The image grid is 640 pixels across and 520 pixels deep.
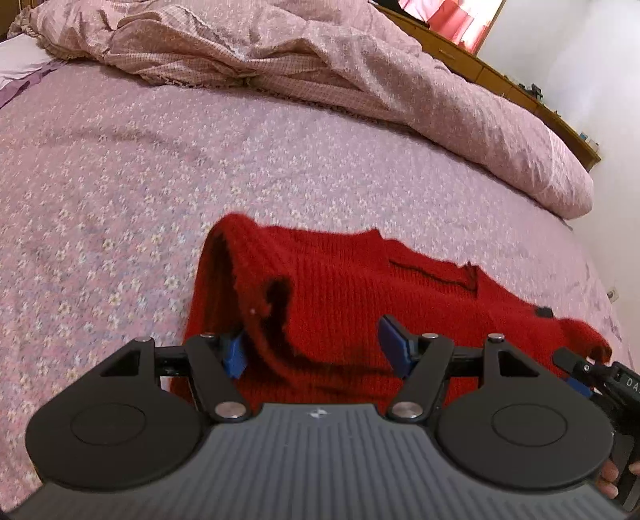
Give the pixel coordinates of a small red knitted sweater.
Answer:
(340,288)

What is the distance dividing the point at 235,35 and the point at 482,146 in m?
0.57

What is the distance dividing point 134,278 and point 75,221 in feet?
0.32

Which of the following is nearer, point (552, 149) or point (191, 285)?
point (191, 285)

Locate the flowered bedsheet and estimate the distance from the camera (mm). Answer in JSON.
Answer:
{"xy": [119, 192], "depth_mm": 253}

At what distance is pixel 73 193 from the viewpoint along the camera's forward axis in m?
0.23

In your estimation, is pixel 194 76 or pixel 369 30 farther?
pixel 369 30

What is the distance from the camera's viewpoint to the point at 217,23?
42.3 cm

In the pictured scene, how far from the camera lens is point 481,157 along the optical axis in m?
0.60

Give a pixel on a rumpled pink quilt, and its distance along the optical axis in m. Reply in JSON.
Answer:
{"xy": [360, 67], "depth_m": 0.482}

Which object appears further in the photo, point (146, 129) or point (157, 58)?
point (157, 58)

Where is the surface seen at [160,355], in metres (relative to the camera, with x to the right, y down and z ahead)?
(-0.053, 0.034, 0.086)

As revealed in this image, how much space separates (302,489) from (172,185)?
31.0 cm

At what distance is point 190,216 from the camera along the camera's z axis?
0.870 feet

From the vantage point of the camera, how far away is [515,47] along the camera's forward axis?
5.772ft

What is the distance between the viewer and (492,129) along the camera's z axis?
0.56m

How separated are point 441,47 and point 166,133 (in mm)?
2241

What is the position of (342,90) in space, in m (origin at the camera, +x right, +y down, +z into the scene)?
(0.043, -0.304, 0.507)

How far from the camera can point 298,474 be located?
42mm

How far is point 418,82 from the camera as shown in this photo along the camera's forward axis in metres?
0.50
